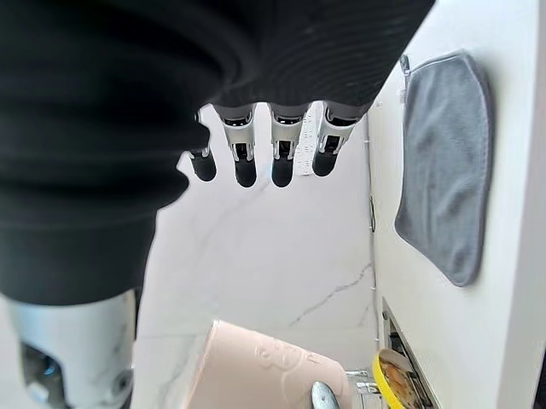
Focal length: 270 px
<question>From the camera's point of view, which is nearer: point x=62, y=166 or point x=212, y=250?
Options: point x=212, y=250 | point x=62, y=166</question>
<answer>point x=62, y=166</answer>
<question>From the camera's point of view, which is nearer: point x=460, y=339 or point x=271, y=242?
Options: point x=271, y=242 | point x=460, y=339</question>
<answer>point x=460, y=339</answer>
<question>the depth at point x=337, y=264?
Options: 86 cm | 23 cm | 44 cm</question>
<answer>86 cm</answer>
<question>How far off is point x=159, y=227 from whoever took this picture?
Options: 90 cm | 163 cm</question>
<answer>90 cm</answer>
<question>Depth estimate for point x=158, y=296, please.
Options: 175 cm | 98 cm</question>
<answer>98 cm</answer>
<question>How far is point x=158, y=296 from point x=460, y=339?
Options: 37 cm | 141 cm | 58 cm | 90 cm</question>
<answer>90 cm</answer>
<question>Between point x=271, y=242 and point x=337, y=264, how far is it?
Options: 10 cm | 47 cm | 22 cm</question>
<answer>22 cm</answer>
